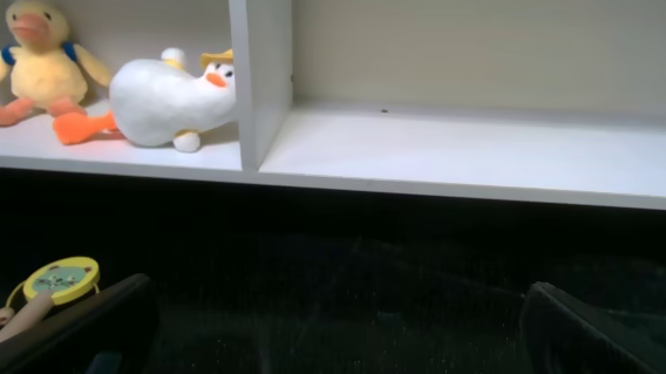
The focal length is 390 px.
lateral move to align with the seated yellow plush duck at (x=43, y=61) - Left by 30.1 cm
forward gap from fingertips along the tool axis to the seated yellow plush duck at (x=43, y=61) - 30.5 cm
